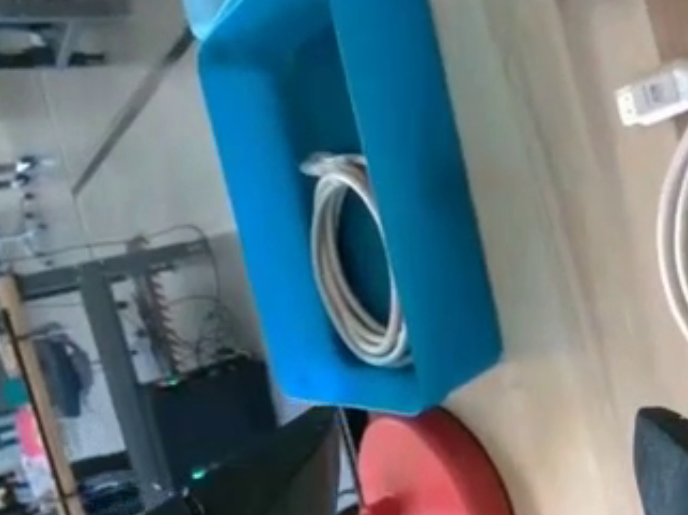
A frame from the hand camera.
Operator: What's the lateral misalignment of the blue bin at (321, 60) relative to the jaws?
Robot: 81 millimeters left
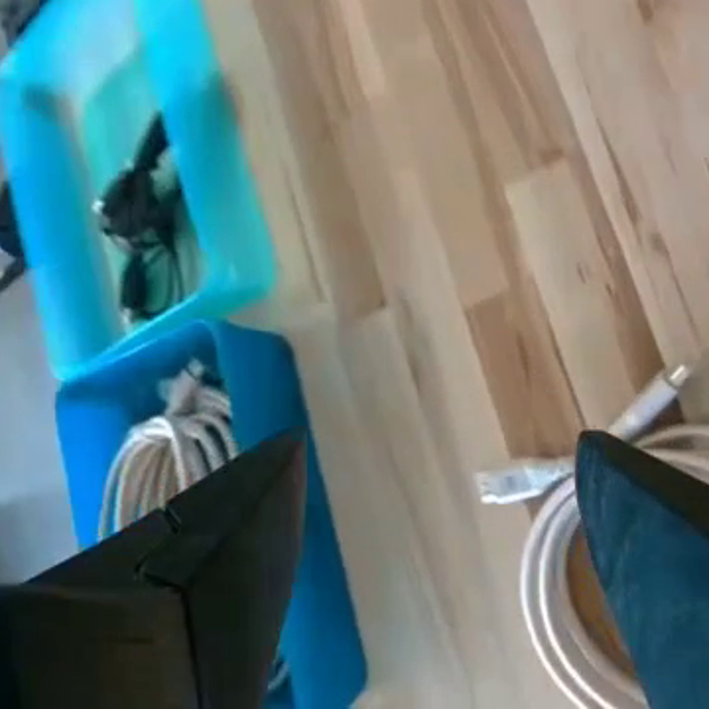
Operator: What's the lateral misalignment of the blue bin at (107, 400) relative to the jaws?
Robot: 227 millimeters left
